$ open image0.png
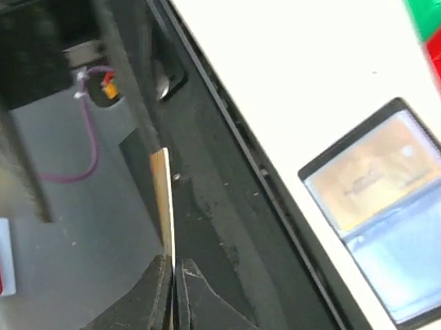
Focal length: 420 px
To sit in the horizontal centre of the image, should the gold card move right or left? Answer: left
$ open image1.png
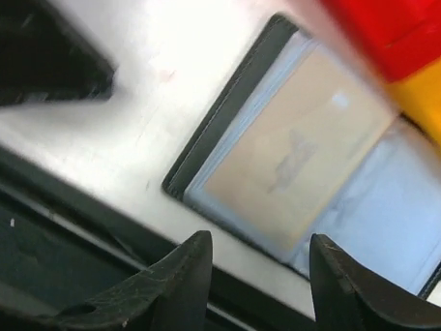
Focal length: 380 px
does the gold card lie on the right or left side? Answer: right
